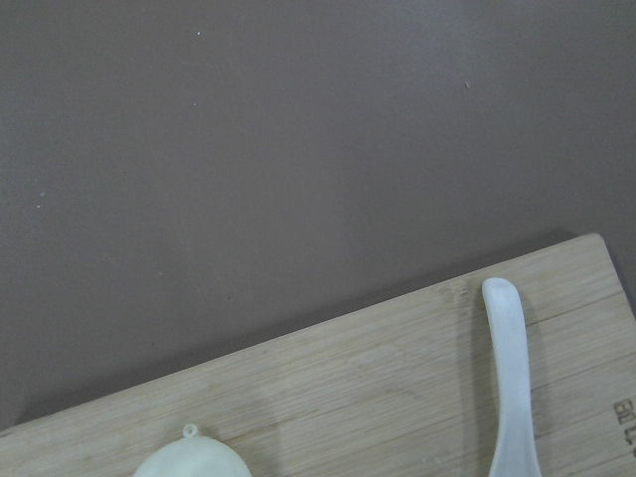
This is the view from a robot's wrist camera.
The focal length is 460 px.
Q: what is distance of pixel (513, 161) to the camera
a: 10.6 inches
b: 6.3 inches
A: a
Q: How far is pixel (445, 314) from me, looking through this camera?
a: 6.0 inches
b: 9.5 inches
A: b
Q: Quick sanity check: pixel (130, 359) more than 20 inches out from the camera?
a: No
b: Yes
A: a
